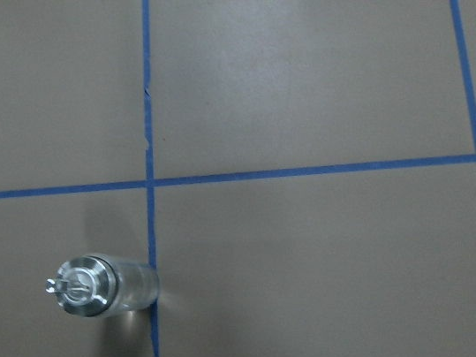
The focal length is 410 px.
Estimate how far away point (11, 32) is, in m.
0.593
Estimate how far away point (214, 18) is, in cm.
55.5
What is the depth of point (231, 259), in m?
0.505
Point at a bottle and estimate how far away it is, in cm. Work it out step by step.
Location: (94, 284)
Edges: (102, 254), (102, 315)
Apparent size = 315 - 254 = 61 px
Real size: about 5.4 cm
Distance from the camera = focal length * real size / apparent size = 410 * 5.4 / 61 = 36.3 cm
